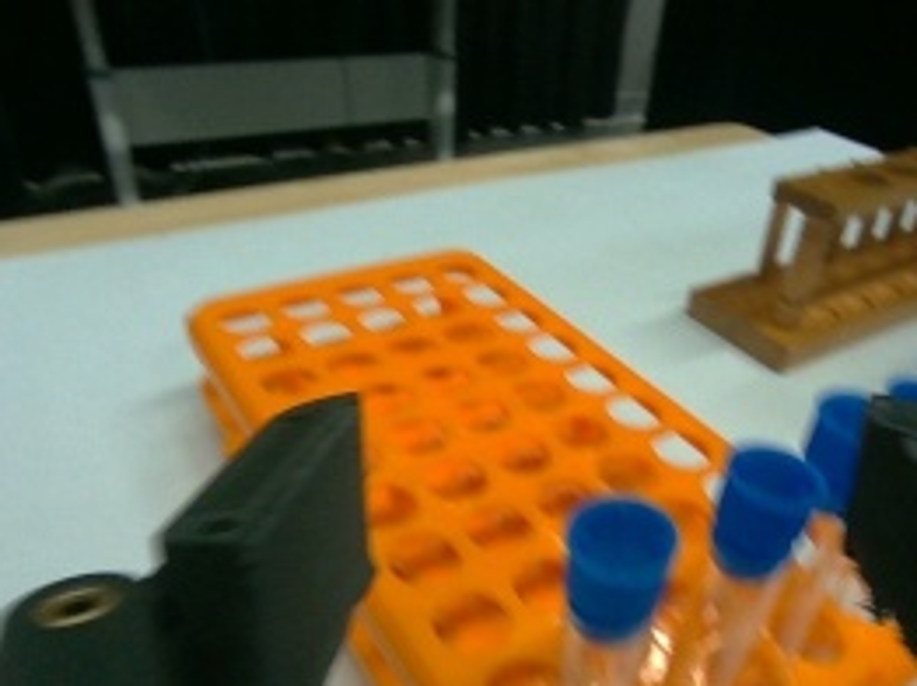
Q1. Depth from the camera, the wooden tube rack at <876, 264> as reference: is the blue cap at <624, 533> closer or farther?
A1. Closer

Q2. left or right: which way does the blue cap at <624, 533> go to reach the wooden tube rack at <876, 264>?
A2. Right

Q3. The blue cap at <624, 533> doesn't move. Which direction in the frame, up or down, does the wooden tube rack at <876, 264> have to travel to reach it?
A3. Down

